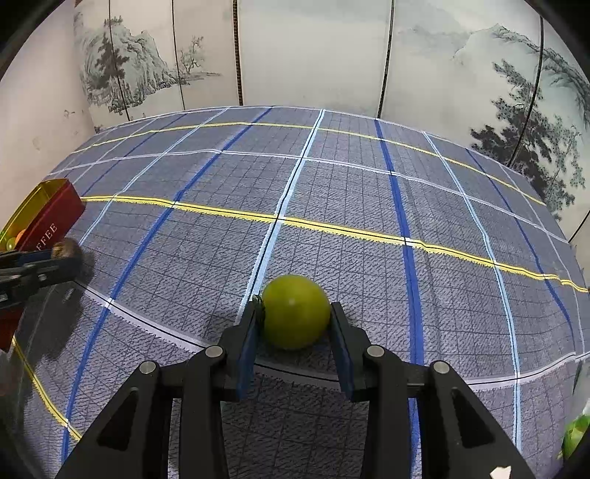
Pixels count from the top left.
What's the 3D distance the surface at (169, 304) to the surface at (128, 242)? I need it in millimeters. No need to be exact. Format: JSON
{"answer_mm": 85}
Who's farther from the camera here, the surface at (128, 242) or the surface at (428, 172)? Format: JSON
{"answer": "surface at (428, 172)"}
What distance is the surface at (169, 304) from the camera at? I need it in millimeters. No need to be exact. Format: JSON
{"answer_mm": 129}
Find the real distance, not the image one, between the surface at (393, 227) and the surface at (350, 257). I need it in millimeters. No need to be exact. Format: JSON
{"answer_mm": 53}
